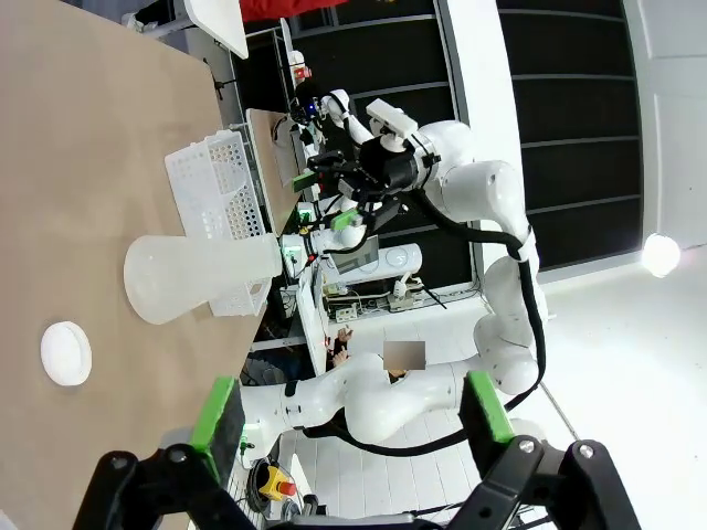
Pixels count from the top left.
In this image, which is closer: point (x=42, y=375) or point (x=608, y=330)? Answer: point (x=42, y=375)
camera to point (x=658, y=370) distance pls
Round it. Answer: 3.0 m
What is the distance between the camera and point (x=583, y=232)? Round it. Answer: 4.9 m
